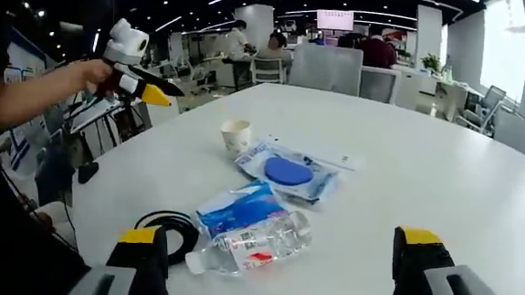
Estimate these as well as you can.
Calling sorted(objects, key=lambda o: o.y) on pixel coordinates with y pointing down, which is last, the blue disc or the bottle at pixel (237, 250)?
The bottle
Sorting objects by depth in ascending order, with depth measured from the camera, which comes first, the bottle at pixel (237, 250) or the blue disc?
The bottle
If you set aside whichever of the blue disc and the bottle at pixel (237, 250) is farther from the camera, is the blue disc what remains?
No
